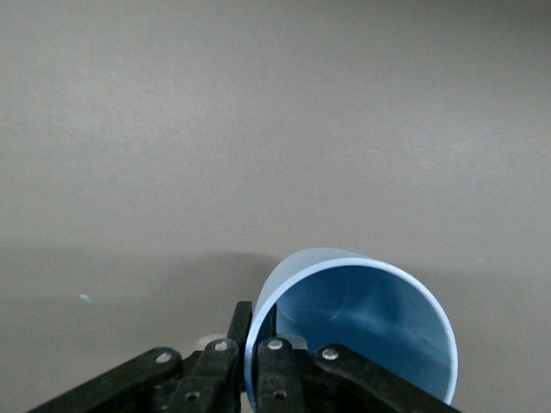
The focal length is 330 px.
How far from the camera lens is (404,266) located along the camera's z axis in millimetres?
281

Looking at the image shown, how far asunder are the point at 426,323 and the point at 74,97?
0.29m

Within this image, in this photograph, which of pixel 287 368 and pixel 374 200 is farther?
pixel 374 200

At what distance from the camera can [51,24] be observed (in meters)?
0.26

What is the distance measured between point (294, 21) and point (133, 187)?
0.607 ft

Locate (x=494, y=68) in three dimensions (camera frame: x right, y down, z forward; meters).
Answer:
(0.181, -0.119, 0.276)

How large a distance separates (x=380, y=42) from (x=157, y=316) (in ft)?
0.95

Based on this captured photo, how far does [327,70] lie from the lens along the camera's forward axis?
27.0 cm

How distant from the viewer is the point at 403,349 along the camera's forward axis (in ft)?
0.52

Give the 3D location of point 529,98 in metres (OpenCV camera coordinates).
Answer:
(0.212, -0.094, 0.279)

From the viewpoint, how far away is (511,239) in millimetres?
285

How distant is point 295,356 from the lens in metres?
0.12

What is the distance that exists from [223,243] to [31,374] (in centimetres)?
18.8

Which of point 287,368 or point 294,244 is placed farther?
point 294,244

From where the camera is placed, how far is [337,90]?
0.27 m

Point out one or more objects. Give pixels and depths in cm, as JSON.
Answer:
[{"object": "cup", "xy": [362, 322], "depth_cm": 20.2}]

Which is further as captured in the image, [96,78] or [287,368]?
[96,78]

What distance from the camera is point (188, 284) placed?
0.894 ft
